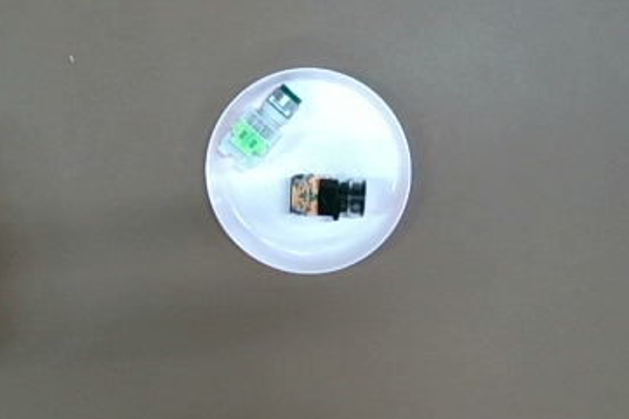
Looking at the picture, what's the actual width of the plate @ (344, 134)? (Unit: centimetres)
18.5 cm
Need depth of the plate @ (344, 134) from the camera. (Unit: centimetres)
61.0 cm
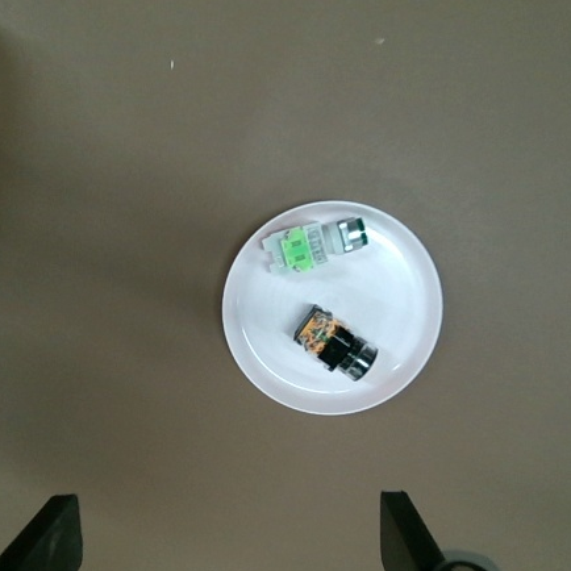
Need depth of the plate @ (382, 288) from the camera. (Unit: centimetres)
43.7 cm
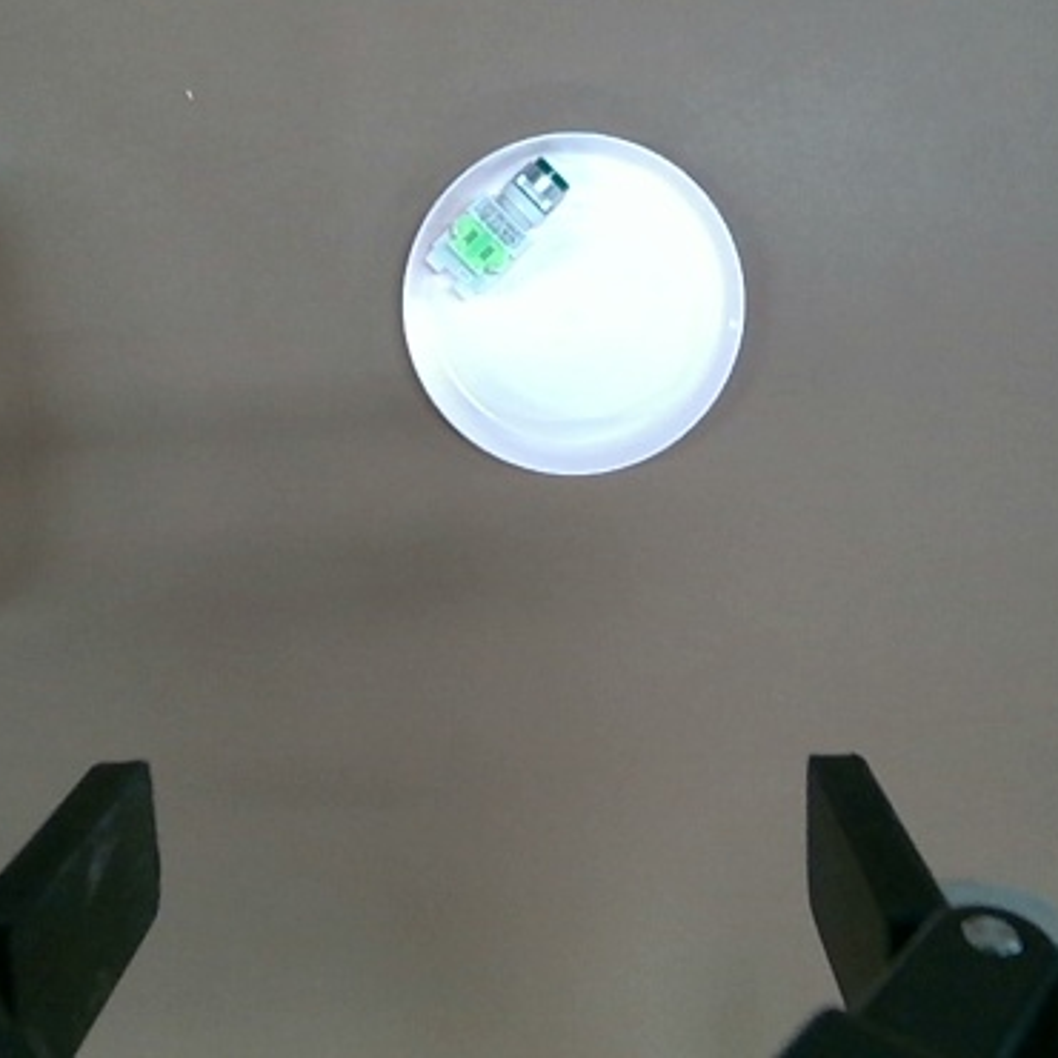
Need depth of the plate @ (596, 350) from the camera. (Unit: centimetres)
61.4 cm
